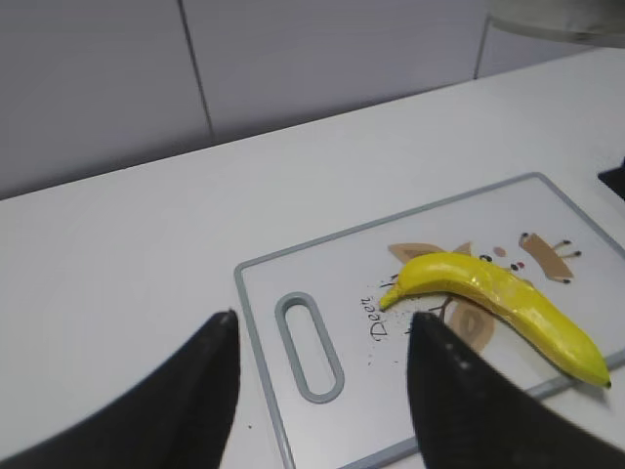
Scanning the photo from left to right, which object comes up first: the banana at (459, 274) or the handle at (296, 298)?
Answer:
the handle
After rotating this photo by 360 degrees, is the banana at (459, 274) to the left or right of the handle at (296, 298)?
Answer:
right
